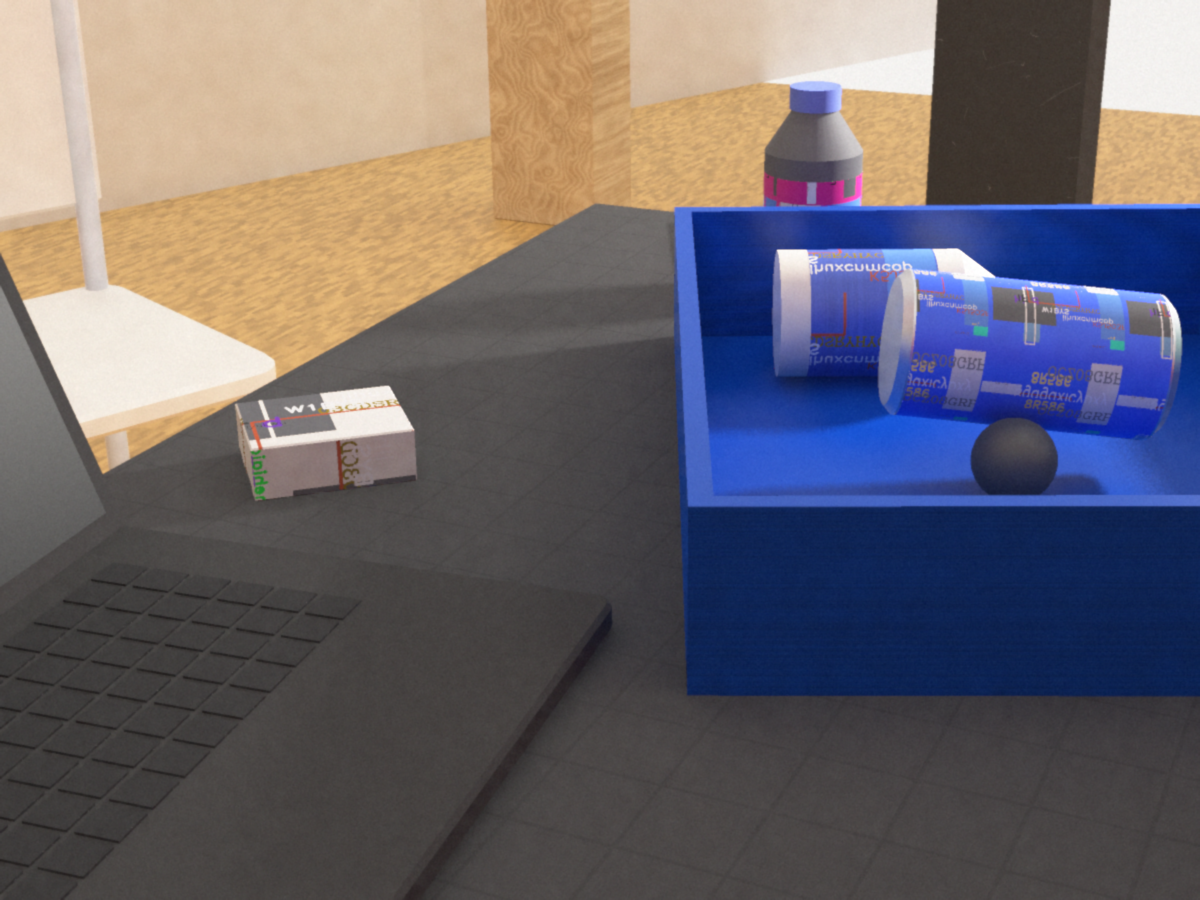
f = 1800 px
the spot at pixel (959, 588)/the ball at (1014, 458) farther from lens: The ball at (1014, 458).
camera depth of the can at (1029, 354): 0.779 m.
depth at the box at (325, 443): 0.815 m.
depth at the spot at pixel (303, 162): 4.710 m.
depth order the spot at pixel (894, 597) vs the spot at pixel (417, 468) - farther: The spot at pixel (417, 468).
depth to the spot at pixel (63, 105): 2.149 m.
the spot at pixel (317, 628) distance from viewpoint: 0.676 m.
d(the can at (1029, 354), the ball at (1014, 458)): 0.046 m.
